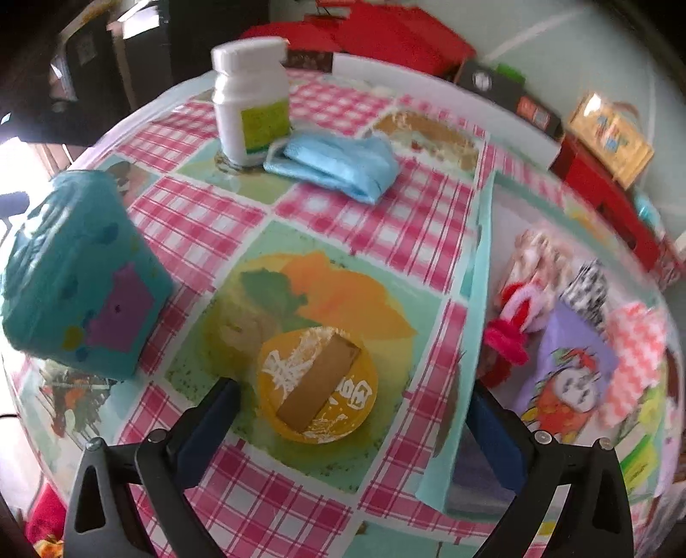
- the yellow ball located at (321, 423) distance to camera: Yellow ball not found.
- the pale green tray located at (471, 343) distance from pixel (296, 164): 161 millimeters.
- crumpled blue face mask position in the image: (334, 160)
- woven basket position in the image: Woven basket not visible.
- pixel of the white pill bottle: (250, 98)
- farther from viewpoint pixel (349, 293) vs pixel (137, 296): Pixel (349, 293).
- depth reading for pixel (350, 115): 232 millimeters.
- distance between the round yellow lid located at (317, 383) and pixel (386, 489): 63 millimeters.
